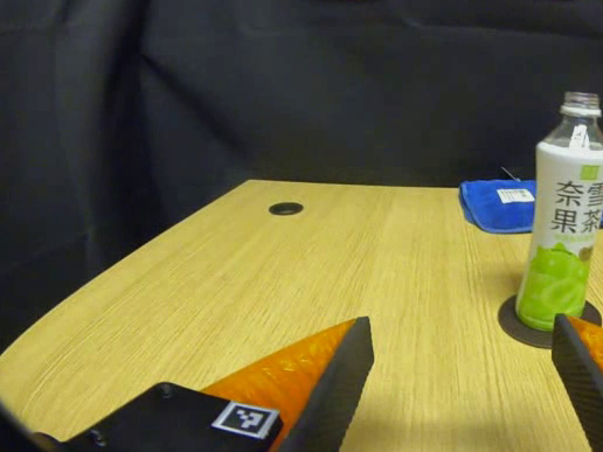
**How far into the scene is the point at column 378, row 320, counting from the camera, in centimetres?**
Approx. 33.7 cm

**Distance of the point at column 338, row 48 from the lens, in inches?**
Approx. 23.3 in

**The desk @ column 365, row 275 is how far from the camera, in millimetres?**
Approx. 415 mm

